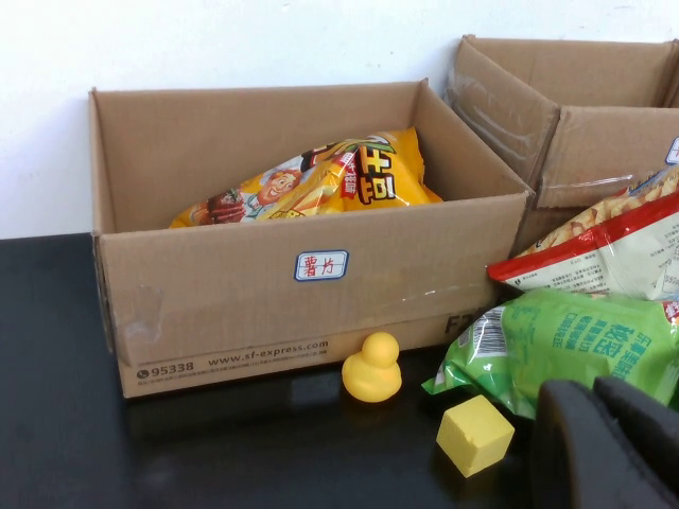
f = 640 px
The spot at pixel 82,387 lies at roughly 48.8 cm from the camera.
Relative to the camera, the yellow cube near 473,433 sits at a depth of 45.5 cm.
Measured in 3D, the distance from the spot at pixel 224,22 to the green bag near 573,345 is 39.2 cm.
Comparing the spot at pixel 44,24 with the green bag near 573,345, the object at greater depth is the spot at pixel 44,24.
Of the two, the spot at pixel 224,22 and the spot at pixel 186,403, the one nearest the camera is the spot at pixel 186,403.
